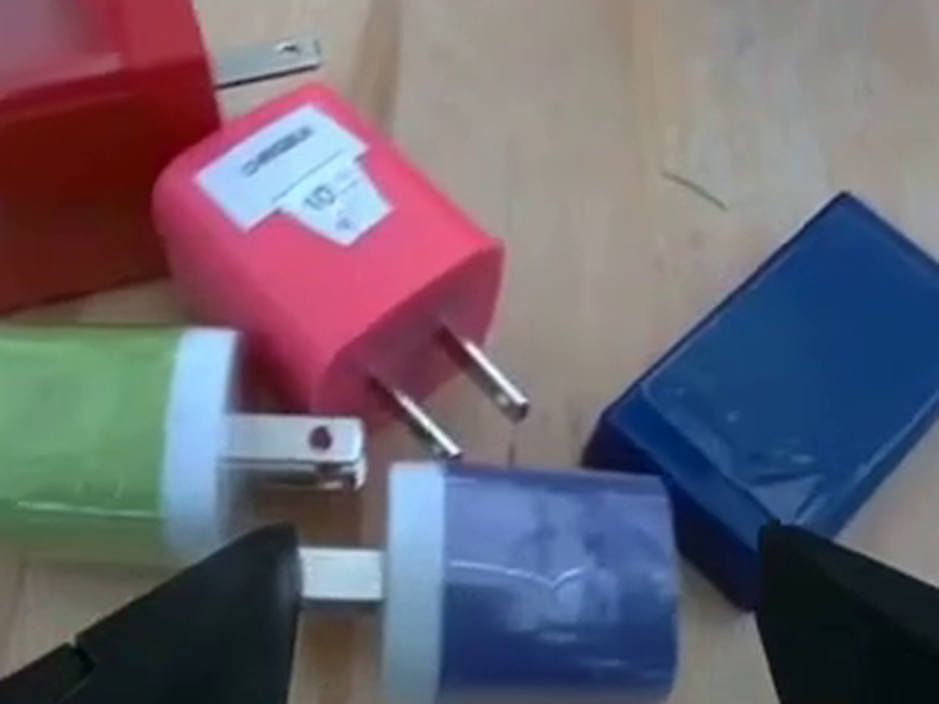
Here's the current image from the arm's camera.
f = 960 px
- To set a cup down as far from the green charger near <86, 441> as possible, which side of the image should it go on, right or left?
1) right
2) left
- 1
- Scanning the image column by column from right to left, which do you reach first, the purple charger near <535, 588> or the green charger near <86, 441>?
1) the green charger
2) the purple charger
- 2
